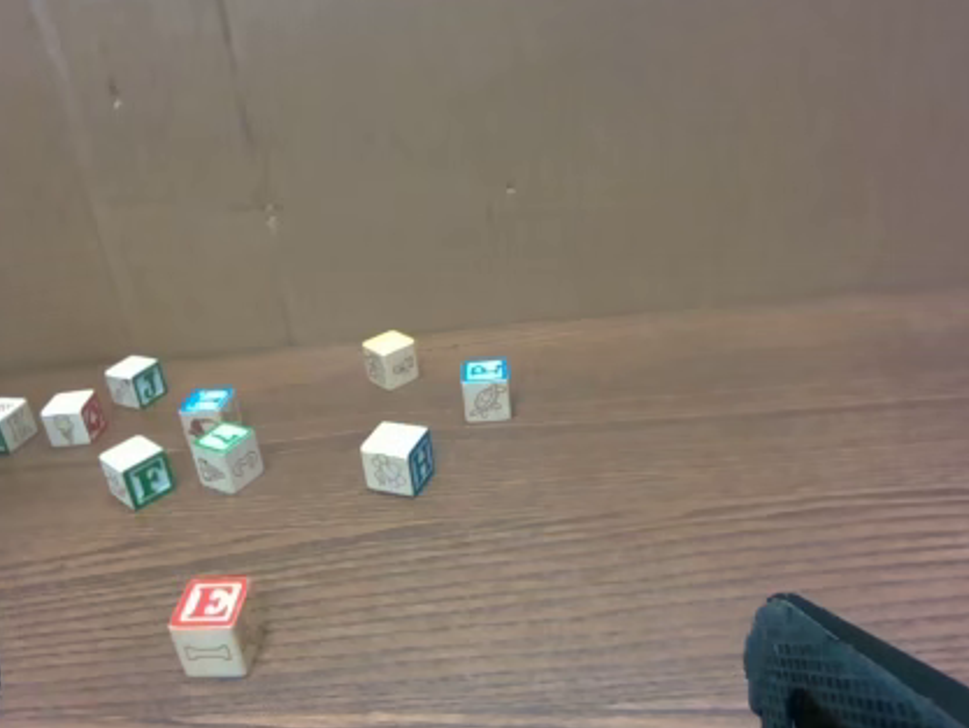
### how wide the green-faced cube at (133, 461) is? Reply in plain English.
1.4 inches

### Which is more close to camera, the top cube at (391, 368) or the green-faced cube at (133, 461)? Reply in plain English.
Going with the green-faced cube.

### Along the viewing direction, how far away is the pale wooden cube at (217, 624)? Reply in plain English.
That's 12.8 inches.

